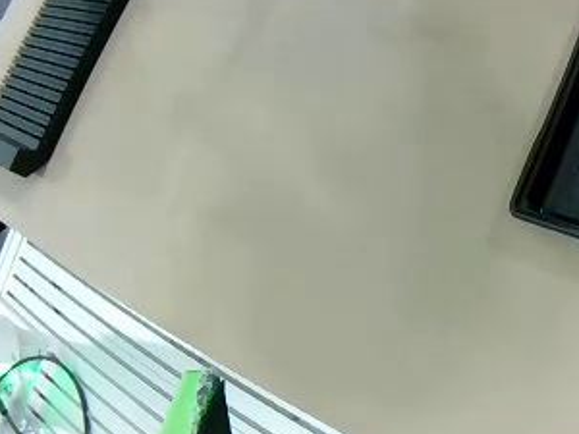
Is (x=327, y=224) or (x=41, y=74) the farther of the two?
(x=41, y=74)

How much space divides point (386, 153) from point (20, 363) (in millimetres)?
675

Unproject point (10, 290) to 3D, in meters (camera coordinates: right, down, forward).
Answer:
(-0.454, 0.119, 1.064)

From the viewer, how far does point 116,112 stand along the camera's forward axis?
791 mm

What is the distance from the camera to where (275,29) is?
68.7 centimetres

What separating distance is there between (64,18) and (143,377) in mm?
482

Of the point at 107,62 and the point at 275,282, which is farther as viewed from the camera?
the point at 107,62

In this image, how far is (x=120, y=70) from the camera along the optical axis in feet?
2.665

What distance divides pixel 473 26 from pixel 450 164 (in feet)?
0.415

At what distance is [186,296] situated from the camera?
64.8cm

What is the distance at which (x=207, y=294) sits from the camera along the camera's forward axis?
633mm

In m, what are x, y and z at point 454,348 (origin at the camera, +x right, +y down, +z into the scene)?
(0.118, 0.096, 0.488)

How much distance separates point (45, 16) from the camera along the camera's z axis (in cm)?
92.8

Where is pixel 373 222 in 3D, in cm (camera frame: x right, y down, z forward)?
(6.7, 0.5, 55.6)

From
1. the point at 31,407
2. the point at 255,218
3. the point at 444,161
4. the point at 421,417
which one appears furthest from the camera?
the point at 31,407

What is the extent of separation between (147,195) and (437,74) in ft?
1.073

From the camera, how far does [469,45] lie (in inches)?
21.76

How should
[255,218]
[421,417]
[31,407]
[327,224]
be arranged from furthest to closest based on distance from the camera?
[31,407]
[255,218]
[327,224]
[421,417]

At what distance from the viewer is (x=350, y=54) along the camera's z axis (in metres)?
0.620

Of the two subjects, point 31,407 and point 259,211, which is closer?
point 259,211

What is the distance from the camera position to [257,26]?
2.302ft

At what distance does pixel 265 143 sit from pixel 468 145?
20.2cm

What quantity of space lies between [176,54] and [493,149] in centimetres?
39.9
